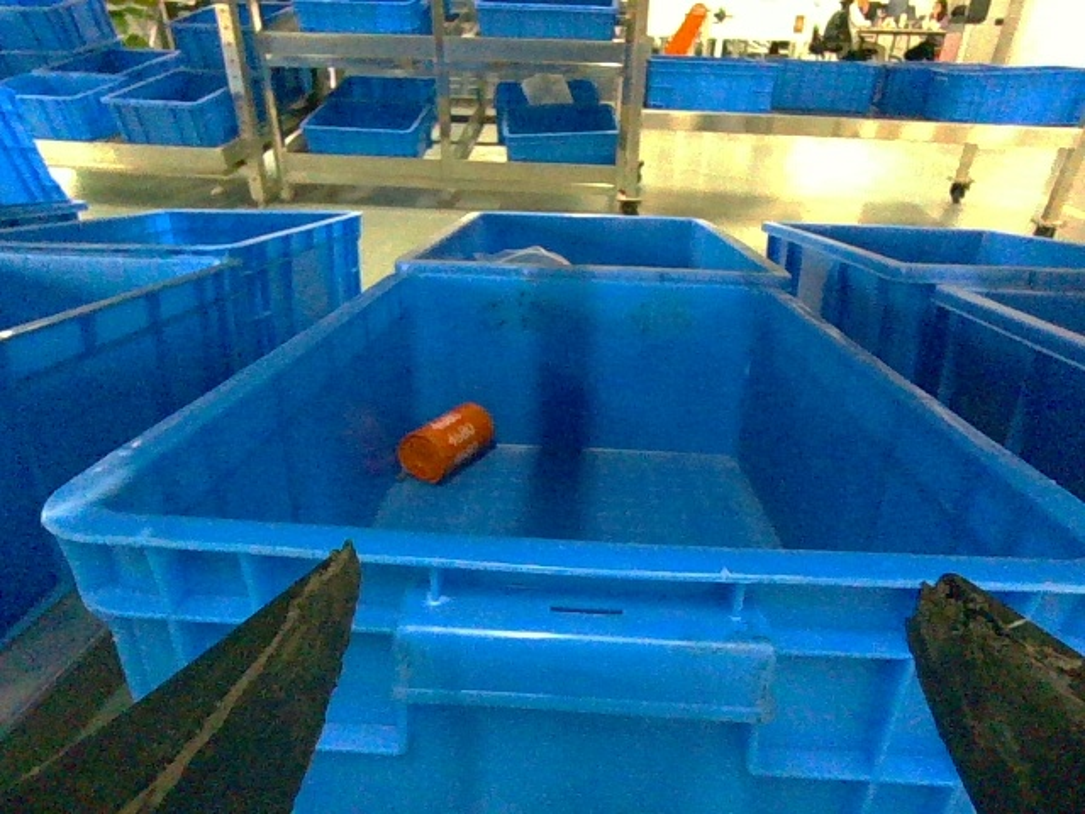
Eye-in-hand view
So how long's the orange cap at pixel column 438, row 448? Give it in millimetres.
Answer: 89
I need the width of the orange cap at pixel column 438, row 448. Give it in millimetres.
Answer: 44
